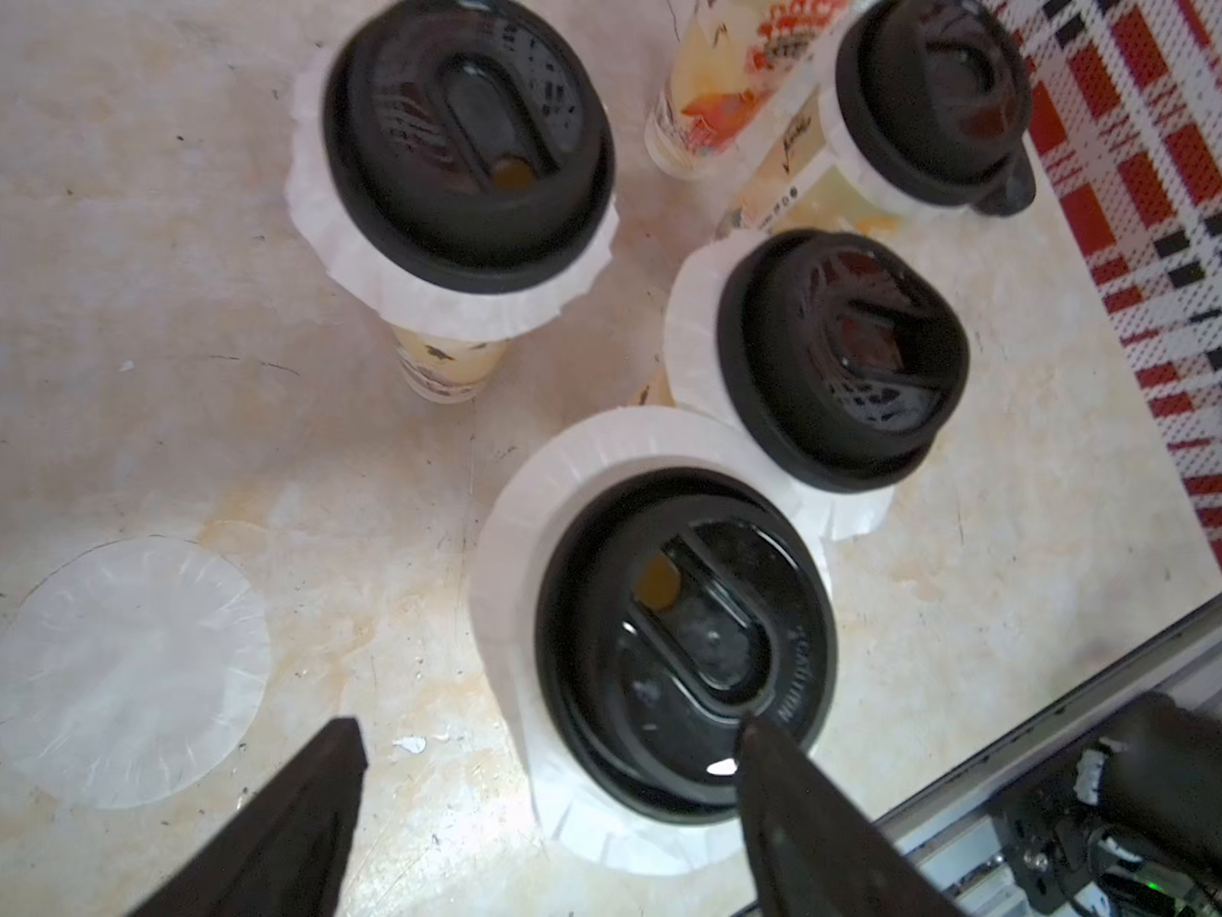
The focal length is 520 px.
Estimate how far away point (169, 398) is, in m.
0.284
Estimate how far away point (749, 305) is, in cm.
16.7
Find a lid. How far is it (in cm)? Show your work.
Location: (841, 341)
Edge pixels: (737, 266), (929, 444)
Size in the image = sqrt((929 - 737)**2 + (444 - 266)**2) = 262 px
Actual size ~ 7.9 cm
Depth = focal length * actual size / size in the image = 520 * 7.9 / 262 = 15.7 cm
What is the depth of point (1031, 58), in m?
0.559
